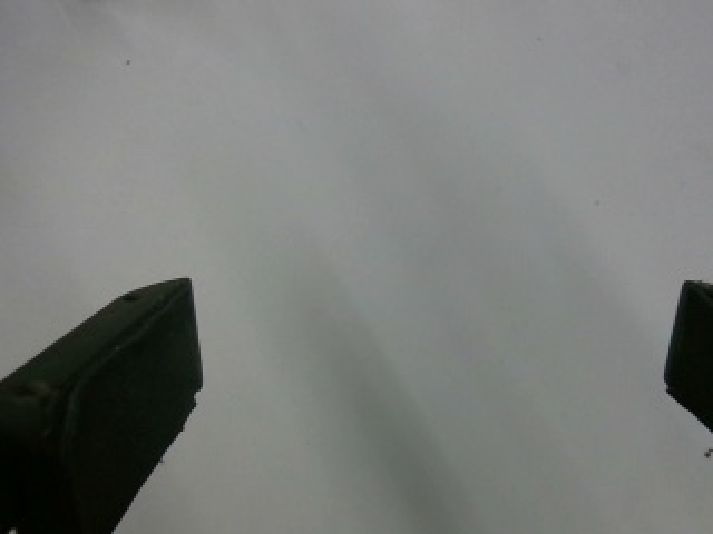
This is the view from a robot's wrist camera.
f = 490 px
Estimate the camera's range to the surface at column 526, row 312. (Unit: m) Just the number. 0.197
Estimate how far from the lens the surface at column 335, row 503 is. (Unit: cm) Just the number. 17.8
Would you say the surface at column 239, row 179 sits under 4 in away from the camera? Nope
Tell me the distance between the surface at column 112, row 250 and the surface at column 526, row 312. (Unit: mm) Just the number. 168
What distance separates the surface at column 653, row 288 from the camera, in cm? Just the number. 20.2
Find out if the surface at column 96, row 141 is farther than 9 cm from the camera Yep
